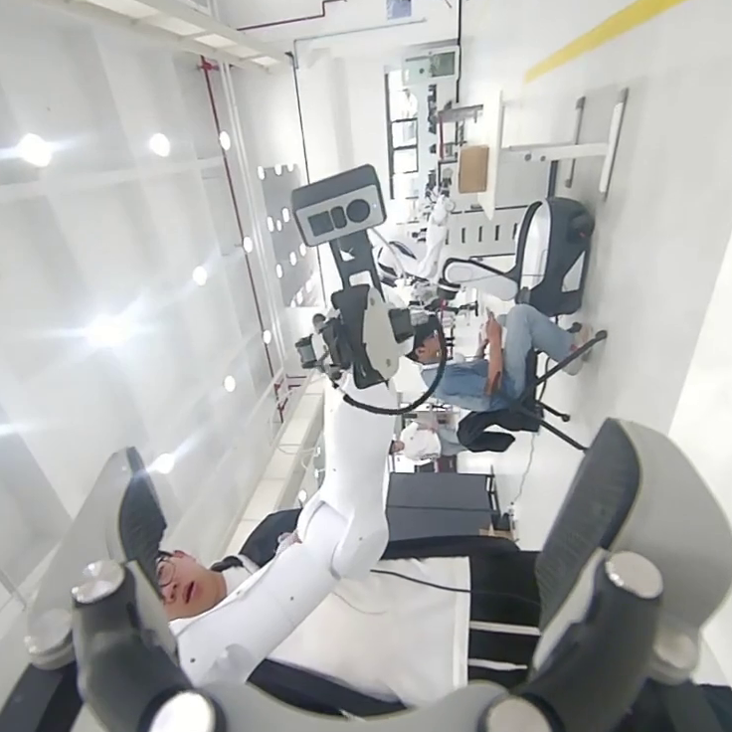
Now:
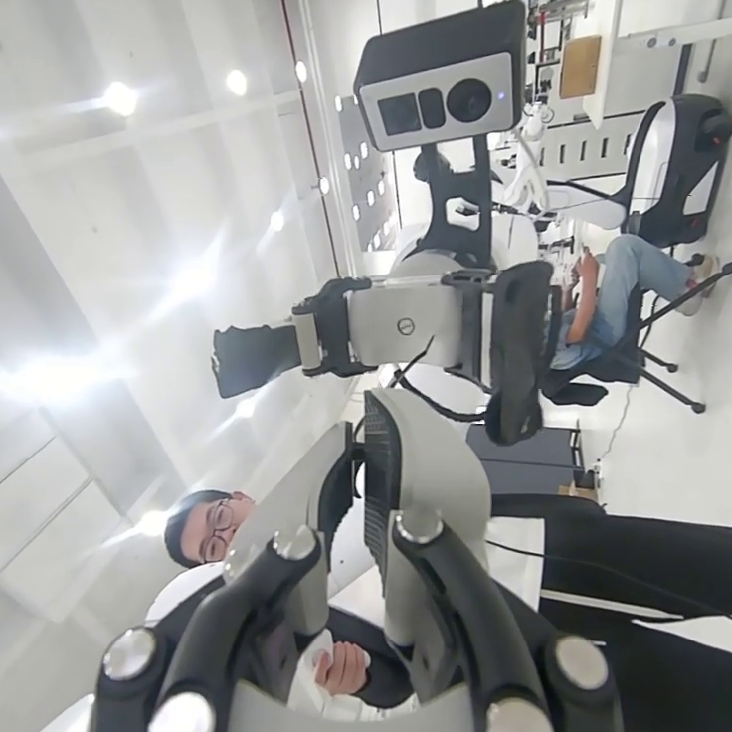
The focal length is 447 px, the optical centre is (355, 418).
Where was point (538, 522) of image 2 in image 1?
[464, 560]
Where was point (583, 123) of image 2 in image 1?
[479, 212]
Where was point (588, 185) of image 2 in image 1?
[486, 263]
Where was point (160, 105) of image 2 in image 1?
[78, 160]
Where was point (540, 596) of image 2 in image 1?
[469, 627]
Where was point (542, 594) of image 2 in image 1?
[471, 625]
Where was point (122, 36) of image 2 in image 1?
[40, 92]
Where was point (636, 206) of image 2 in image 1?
[525, 282]
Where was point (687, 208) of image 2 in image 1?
[565, 286]
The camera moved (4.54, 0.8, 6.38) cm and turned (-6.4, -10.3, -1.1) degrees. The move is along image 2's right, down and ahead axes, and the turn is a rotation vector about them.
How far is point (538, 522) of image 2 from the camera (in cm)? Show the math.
Match in image 1: (464, 560)
Lens distortion: small
Corrected for the turn = (464, 560) rotated by (6.4, 10.3, 1.1) degrees = (547, 516)
Disparity in x = 547 − 538 = 9 px, too small to triangulate
Estimated depth ≈ 79.6 cm
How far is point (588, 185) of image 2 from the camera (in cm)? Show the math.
Match in image 1: (486, 263)
Lens distortion: small
Corrected for the turn = (486, 263) rotated by (6.4, 10.3, 1.1) degrees = (592, 194)
Disparity in y = 194 − 185 = 9 px, too small to triangulate
Estimated depth ≈ 258.3 cm
